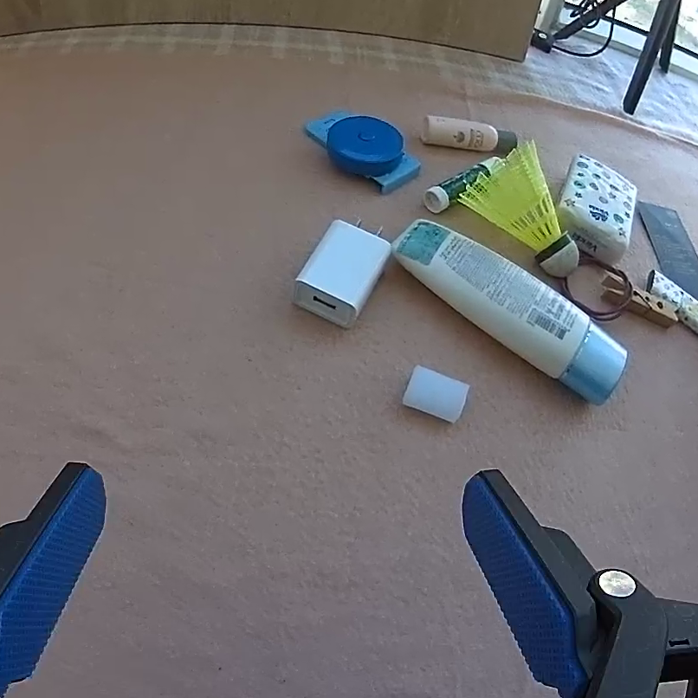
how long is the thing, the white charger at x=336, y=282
about 5.2 centimetres
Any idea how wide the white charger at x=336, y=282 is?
about 3.5 centimetres
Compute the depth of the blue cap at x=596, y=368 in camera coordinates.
about 23.9 centimetres
